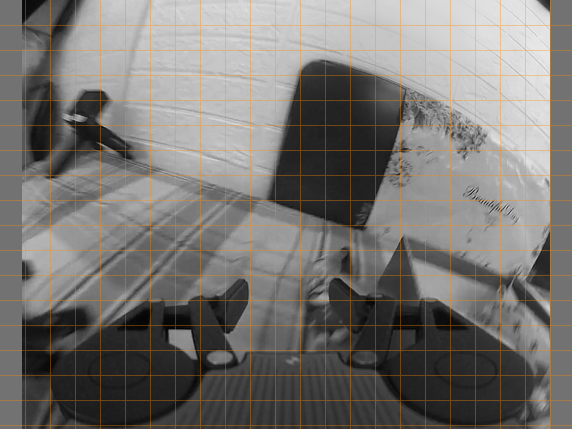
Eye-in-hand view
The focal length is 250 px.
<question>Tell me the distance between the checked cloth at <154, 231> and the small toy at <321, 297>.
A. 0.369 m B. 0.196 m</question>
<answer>B</answer>
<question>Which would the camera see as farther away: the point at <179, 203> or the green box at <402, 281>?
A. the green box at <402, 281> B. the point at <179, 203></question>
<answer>B</answer>
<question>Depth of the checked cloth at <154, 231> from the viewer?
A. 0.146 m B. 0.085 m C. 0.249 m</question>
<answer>C</answer>
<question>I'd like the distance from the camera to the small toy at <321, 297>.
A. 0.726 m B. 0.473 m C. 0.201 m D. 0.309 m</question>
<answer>C</answer>
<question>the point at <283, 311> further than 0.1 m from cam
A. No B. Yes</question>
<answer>B</answer>
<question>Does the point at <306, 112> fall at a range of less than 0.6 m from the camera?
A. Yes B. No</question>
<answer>A</answer>
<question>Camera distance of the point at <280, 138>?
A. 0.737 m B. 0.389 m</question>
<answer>B</answer>
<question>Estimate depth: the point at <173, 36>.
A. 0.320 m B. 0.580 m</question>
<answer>A</answer>
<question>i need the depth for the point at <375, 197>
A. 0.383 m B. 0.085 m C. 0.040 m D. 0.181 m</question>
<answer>A</answer>
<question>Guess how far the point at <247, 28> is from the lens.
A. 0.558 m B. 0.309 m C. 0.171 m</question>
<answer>B</answer>
